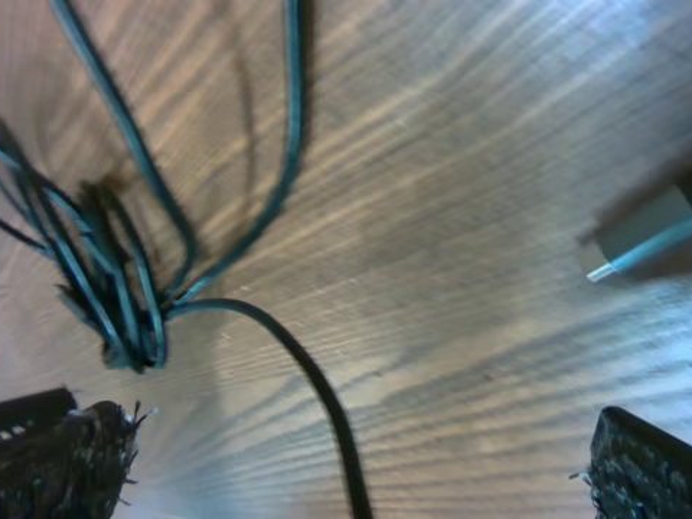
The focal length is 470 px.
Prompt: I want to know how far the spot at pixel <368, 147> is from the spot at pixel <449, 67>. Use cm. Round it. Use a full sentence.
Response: The spot at pixel <449, 67> lies at a distance from the spot at pixel <368, 147> of about 3 cm.

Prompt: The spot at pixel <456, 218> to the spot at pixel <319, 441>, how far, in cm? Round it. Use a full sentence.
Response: The real-world distance between the spot at pixel <456, 218> and the spot at pixel <319, 441> is approximately 15 cm.

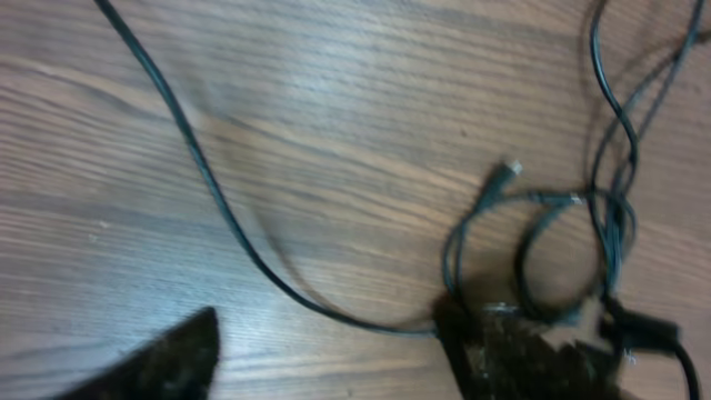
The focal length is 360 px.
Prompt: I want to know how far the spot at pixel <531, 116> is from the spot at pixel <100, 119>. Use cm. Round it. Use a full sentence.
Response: The spot at pixel <100, 119> lies at a distance from the spot at pixel <531, 116> of about 28 cm.

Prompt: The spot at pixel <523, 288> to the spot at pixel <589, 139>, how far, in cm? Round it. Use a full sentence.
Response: The real-world distance between the spot at pixel <523, 288> and the spot at pixel <589, 139> is approximately 13 cm.

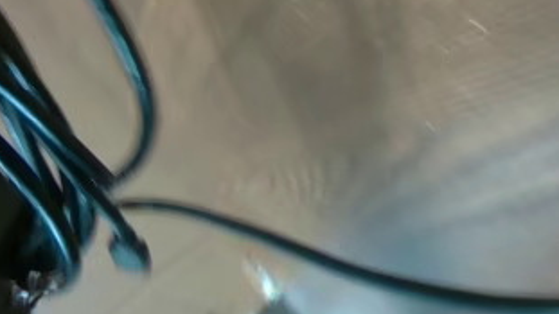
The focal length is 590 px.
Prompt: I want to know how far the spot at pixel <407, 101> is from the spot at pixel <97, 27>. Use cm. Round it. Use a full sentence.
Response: The spot at pixel <97, 27> lies at a distance from the spot at pixel <407, 101> of about 48 cm.

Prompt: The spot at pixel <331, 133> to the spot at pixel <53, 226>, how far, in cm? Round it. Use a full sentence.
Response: The real-world distance between the spot at pixel <331, 133> and the spot at pixel <53, 226> is approximately 16 cm.

